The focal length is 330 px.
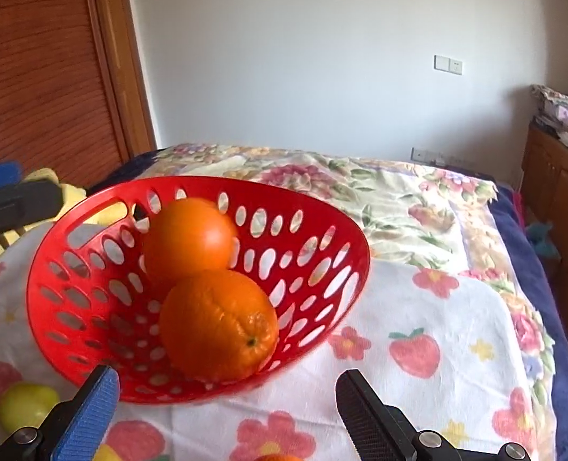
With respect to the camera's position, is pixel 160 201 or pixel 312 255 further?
pixel 160 201

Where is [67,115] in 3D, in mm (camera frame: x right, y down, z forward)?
(-705, -426, 891)

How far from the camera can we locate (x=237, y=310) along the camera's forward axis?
0.600 feet

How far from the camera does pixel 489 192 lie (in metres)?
1.07

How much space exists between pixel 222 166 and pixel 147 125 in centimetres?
128.8

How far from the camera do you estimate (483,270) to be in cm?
75.0

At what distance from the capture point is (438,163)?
1.88 metres

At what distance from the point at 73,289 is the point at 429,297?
325mm

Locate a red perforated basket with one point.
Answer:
(66, 269)

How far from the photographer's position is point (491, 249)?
2.710 ft

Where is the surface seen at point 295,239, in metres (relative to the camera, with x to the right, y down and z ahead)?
(0.010, 0.008, 0.281)

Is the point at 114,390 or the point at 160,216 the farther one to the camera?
the point at 160,216

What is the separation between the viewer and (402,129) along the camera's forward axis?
1843 millimetres

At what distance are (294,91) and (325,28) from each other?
456 mm

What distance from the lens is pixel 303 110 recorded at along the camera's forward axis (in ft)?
6.39

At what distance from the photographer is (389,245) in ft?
2.72

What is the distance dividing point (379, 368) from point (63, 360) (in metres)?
0.23

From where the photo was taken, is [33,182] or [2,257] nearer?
[33,182]
